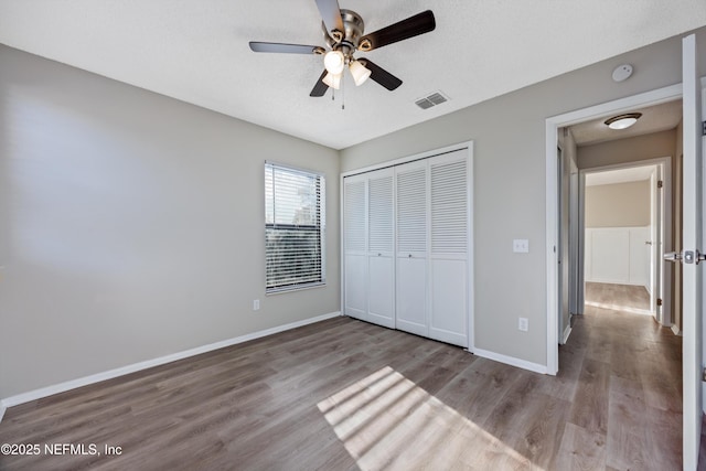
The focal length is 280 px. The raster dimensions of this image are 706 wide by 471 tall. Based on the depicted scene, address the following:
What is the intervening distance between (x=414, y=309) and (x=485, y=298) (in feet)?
2.97

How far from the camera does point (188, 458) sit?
5.07 feet

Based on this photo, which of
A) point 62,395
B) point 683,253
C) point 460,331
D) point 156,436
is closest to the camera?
point 683,253

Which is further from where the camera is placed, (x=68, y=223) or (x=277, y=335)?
(x=277, y=335)

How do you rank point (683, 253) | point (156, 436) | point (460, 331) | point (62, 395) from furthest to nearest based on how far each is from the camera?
point (460, 331) > point (62, 395) > point (156, 436) > point (683, 253)

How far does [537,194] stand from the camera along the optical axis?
251 cm

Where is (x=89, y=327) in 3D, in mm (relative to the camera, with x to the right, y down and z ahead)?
(-2187, 761, 2334)

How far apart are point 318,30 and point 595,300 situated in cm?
614

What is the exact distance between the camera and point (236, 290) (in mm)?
3225

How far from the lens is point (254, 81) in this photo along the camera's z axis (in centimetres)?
246

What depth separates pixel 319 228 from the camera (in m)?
4.12

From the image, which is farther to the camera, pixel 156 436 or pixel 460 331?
pixel 460 331

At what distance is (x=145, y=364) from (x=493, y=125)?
13.2ft

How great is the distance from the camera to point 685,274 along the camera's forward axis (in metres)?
1.38

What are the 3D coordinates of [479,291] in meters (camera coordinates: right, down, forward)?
(1.30, 0.58, 2.88)

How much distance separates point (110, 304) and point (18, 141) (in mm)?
1392

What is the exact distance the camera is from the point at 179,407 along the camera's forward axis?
201 centimetres

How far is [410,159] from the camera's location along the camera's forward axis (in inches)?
136

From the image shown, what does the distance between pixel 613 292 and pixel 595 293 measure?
370mm

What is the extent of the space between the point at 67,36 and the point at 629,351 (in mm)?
5473

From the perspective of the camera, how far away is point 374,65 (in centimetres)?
185

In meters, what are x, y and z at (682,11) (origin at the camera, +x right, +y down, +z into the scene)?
(2.03, -1.38, 1.73)
